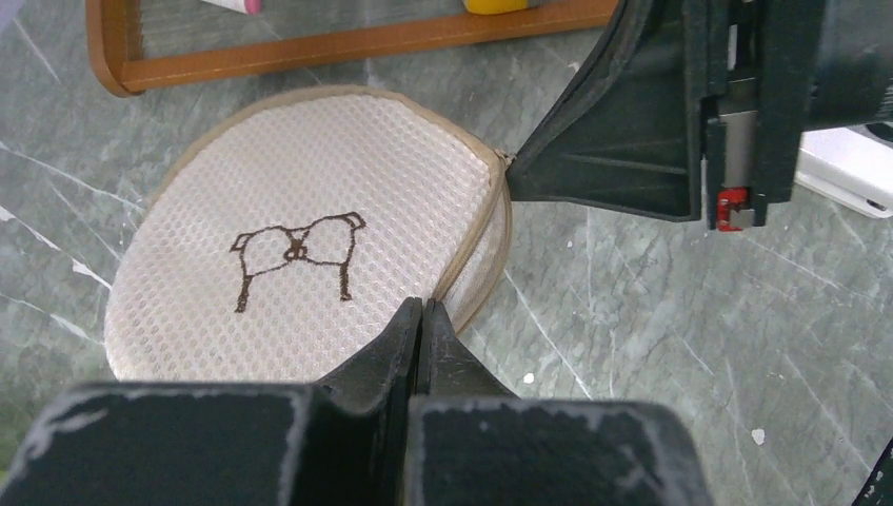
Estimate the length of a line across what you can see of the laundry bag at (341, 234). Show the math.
Physical span ≈ 15.8 cm
Endpoints: (135, 234), (509, 234)
Span in pixels = 509 - 135 = 374 px
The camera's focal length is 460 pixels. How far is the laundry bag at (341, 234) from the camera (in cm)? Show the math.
Depth = focal length × physical span / span in pixels = 460 × 15.8 / 374 = 19.4 cm
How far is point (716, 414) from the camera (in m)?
0.31
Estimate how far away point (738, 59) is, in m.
0.12
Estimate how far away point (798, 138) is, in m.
0.12
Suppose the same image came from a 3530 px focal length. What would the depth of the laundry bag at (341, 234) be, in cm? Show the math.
Depth = focal length × physical span / span in pixels = 3530 × 15.8 / 374 = 149.1 cm
